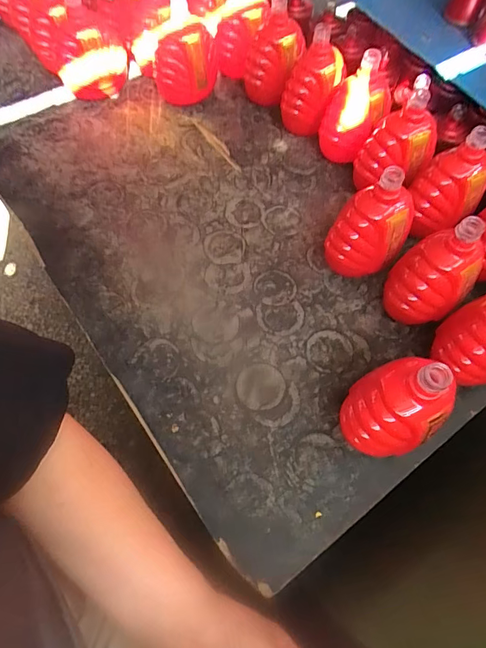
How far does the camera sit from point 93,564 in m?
0.336

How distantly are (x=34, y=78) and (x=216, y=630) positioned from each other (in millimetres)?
968

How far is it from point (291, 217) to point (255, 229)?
0.064 meters

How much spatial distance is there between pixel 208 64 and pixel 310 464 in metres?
0.707

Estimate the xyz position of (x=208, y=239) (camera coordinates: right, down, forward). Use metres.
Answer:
(-0.057, -0.139, 0.656)

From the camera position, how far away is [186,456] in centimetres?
49.3

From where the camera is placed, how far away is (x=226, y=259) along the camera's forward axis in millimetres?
636

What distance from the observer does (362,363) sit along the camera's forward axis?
0.548m

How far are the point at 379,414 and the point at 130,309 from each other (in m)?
0.374

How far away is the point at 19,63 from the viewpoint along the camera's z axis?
2.710ft

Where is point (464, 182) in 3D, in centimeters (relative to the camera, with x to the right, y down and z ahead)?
(30.2, -19.4, 54.7)

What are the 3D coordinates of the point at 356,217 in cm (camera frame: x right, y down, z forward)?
(14.8, -13.8, 52.2)

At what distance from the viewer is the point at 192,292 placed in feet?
1.998

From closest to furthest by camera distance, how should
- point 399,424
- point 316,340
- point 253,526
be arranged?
point 399,424
point 253,526
point 316,340

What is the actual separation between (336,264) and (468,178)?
0.678 ft

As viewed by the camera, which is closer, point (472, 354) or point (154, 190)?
point (472, 354)

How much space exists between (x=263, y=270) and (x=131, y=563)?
423mm

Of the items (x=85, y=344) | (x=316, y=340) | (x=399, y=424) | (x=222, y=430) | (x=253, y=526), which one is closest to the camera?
(x=399, y=424)

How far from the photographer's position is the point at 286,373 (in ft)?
1.788

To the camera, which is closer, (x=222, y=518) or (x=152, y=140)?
(x=222, y=518)

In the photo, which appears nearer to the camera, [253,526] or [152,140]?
[253,526]

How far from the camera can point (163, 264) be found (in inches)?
24.84

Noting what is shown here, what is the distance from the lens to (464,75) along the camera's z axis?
2.222ft
